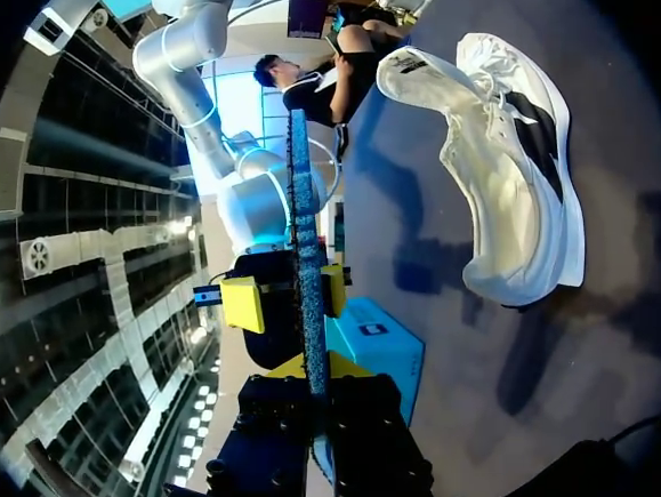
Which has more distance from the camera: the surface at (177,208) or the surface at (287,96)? surface at (177,208)
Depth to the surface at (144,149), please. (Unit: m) 4.05
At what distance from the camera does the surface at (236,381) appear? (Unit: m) 2.15
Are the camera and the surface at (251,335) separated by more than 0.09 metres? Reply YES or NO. YES.
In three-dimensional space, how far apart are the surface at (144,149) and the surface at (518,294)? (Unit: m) 6.41
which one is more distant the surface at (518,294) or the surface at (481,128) surface at (481,128)
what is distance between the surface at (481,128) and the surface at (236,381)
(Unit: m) 2.74
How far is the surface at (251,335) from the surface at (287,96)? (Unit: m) 1.42
